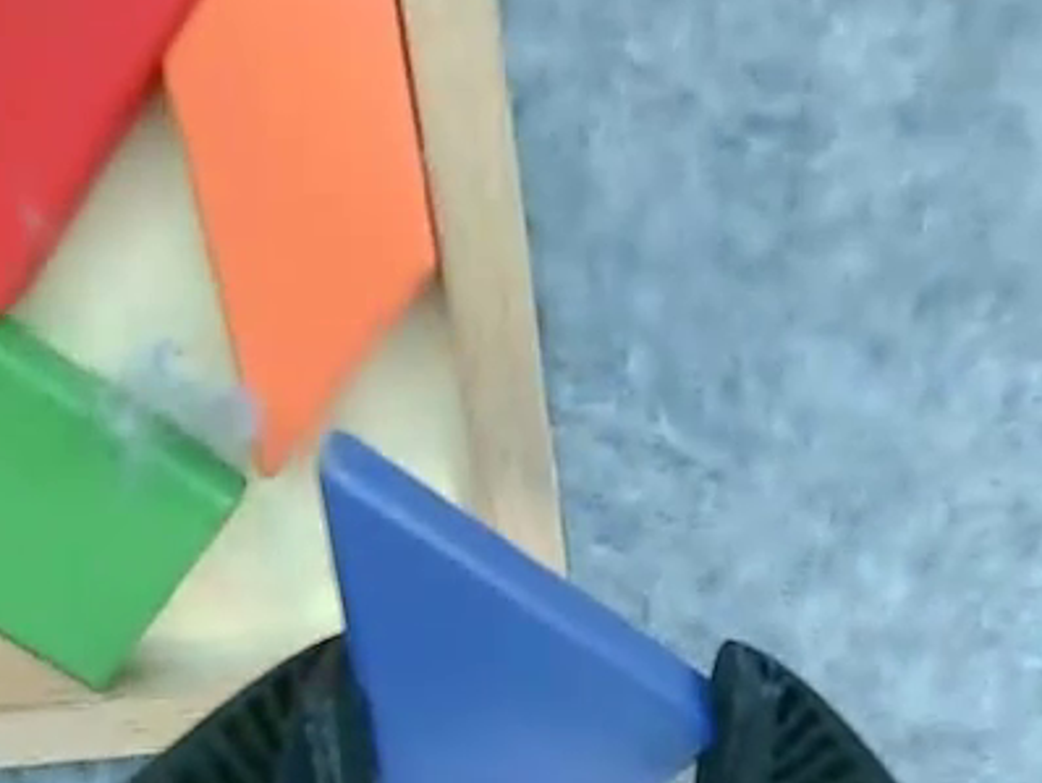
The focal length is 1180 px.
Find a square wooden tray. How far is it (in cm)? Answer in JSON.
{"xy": [472, 221], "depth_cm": 13.1}
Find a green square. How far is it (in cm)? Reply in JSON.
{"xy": [51, 509], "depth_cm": 14.4}
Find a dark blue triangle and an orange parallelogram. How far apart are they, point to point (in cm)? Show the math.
Dark blue triangle: pixel (493, 705), depth ≈ 11.3 cm
Orange parallelogram: pixel (305, 171), depth ≈ 12.8 cm
Difference across the image ≈ 5.8 cm
Depth difference = 12.8 - 11.3 = 1.5 cm
Straight-line distance = √(difference across the image² + depth difference²) = √(5.8² + 1.5²) = 6.0 cm
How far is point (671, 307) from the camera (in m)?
0.142
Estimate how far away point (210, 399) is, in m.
0.144
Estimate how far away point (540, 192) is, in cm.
13.8
